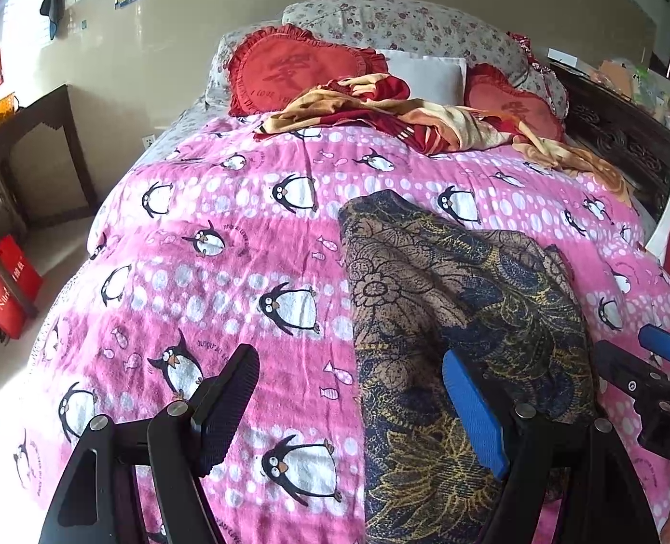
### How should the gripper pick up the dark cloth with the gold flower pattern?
Pinch an edge and lift gently

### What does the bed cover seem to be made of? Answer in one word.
Fabric

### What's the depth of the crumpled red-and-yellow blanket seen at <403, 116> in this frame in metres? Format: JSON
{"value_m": 0.415}

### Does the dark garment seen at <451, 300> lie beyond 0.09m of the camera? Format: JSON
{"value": true}

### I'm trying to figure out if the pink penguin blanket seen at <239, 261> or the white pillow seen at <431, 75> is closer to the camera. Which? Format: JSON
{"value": "pink penguin blanket"}

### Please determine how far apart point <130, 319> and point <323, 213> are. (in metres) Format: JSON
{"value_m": 0.220}

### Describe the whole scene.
A bed is covered with a pink penguin-print blanket, and a dark cloth with a gold floral pattern lies on top of it. Red and pale pillows and a crumpled red-and-yellow blanket are near the head of the bed. Black gripper parts, one with a blue pad, are visible in the foreground.

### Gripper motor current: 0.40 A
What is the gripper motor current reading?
The gripper motor current is 0.40 A.

